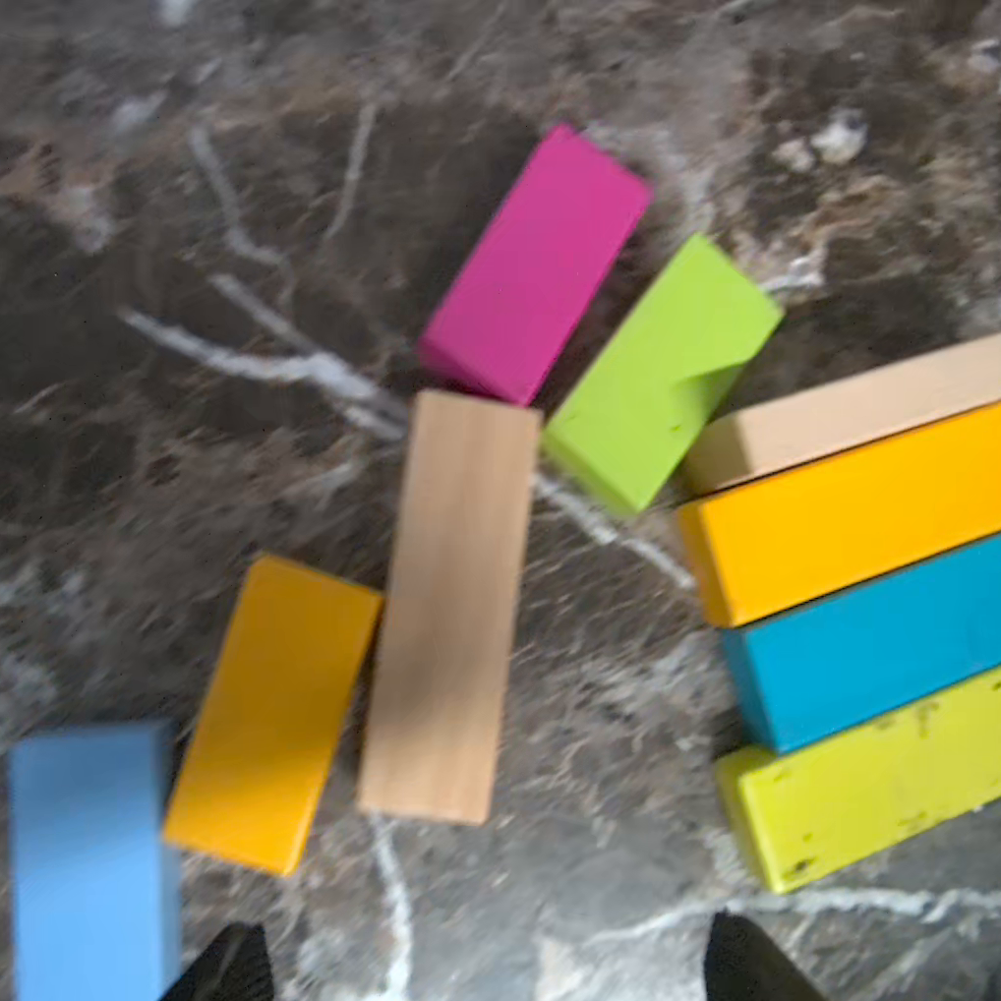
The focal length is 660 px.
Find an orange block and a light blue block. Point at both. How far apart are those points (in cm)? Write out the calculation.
Orange block: pixel (812, 530), depth: about 16.1 cm
Light blue block: pixel (878, 645), depth: about 16.3 cm
Offset in the image plane: about 3.1 cm
Depth offset = 16.3 - 16.1 = 0.2 cm
Distance = sqrt(offset in the image plane^2 + depth offset^2) = sqrt(3.1^2 + 0.2^2) = 3.1 cm
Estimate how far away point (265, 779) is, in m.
0.142
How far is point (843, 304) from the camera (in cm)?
18.2
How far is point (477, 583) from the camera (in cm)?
15.1
